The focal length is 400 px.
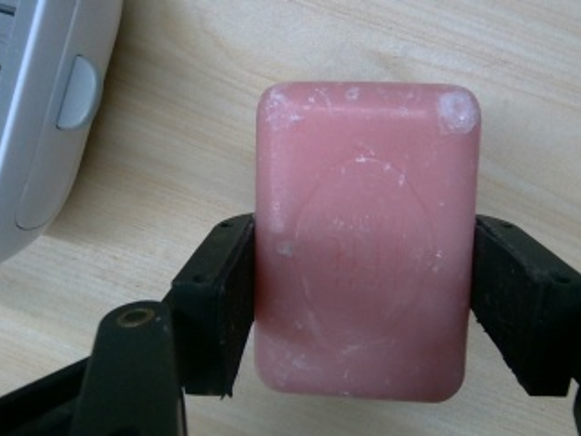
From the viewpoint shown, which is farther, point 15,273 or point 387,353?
point 15,273

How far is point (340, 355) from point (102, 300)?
0.11 meters

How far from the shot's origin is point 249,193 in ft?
0.50

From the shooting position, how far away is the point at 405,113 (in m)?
0.08

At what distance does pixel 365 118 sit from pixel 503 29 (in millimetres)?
92

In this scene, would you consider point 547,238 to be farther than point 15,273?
No

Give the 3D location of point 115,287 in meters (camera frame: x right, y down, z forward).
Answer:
(-0.068, 0.027, 0.161)

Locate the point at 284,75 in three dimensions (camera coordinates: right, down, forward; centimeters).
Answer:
(-0.2, -5.3, 14.7)

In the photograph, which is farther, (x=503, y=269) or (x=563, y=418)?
(x=563, y=418)

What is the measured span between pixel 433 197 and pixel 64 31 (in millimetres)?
115

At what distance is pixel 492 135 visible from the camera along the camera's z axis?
0.449ft

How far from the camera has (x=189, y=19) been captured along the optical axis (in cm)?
15.1

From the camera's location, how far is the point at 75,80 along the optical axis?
0.410 feet

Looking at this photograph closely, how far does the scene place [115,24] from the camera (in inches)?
5.39

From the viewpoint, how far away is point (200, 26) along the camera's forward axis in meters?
0.15

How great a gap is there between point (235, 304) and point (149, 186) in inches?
3.71

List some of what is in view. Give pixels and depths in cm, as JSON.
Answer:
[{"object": "dish", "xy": [0, 118], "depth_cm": 11.8}, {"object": "pink soap", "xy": [365, 242], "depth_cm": 8.5}]

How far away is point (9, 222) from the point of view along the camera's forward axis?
0.412ft
